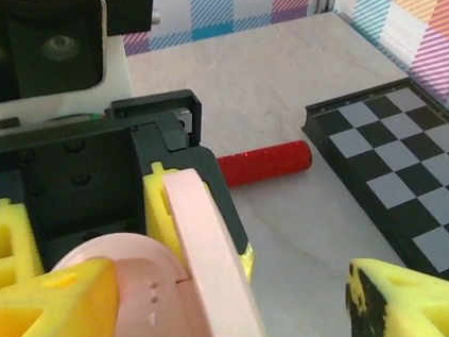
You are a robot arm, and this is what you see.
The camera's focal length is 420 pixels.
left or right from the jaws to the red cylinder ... right
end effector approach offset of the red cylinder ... 14.5 in
